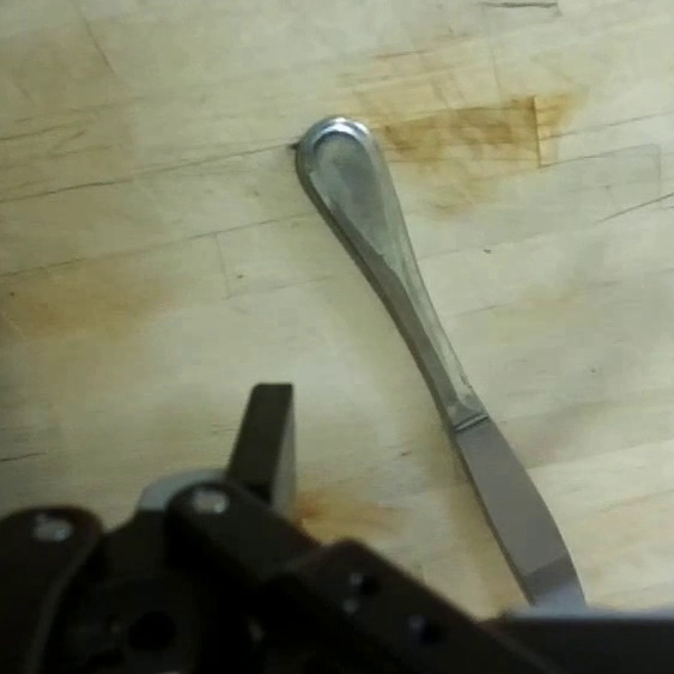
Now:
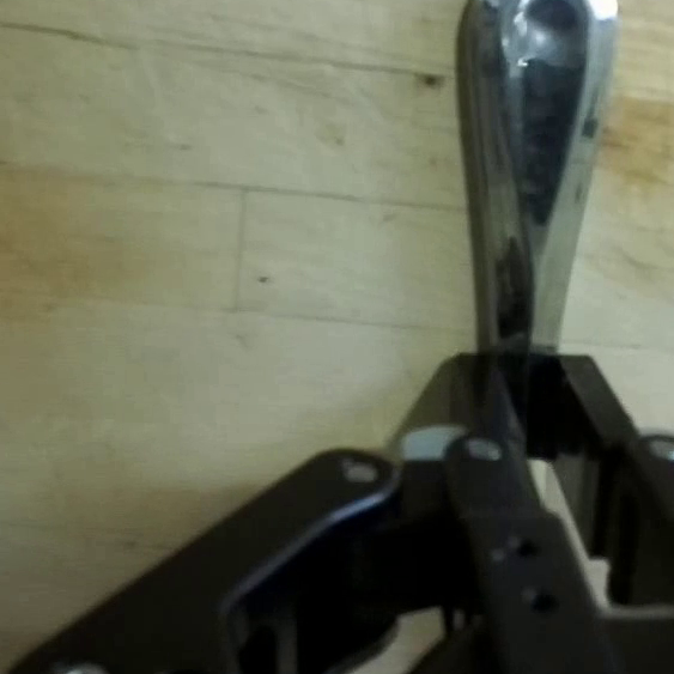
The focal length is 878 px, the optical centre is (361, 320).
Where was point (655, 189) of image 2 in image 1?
[439, 164]
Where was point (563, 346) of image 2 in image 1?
[416, 262]
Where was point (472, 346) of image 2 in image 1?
[365, 277]
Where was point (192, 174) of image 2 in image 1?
[183, 234]
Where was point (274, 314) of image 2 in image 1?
[252, 292]
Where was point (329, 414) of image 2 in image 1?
[299, 335]
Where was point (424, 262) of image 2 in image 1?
[324, 241]
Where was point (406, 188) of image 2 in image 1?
[300, 206]
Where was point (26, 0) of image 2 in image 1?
[68, 174]
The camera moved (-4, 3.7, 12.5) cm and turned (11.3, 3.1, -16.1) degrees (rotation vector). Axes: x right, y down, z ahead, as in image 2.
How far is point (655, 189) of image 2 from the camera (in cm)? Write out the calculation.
Same point in image 1: (439, 164)
Lens distortion: small
Without the rotation = (439, 164) rotated by (-11.3, -3.1, 16.1) degrees = (407, 357)
Disparity in x = 407 - 655 = -248 px
Pixels from centre = 407 - 361 = 46 px
Depth = (focal length * move right - pixels from centre * move ahead) / disparity = (878 * (-4) - 46 * 12.5) / (-248) = (-3512 - 575) / (-248) = -4087 / (-248) = 16.5 cm
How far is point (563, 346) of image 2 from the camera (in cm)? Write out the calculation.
Same point in image 1: (416, 262)
Lens distortion: small
Without the rotation = (416, 262) rotated by (-11.3, -3.1, 16.1) degrees = (359, 445)
Disparity in x = 359 - 563 = -204 px
Pixels from centre = 359 - 361 = -2 px
Depth = (focal length * move right - pixels from centre * move ahead) / disparity = (878 * (-4) - (-2) * 12.5) / (-204) = (-3512 - (-25)) / (-204) = -3487 / (-204) = 17.1 cm
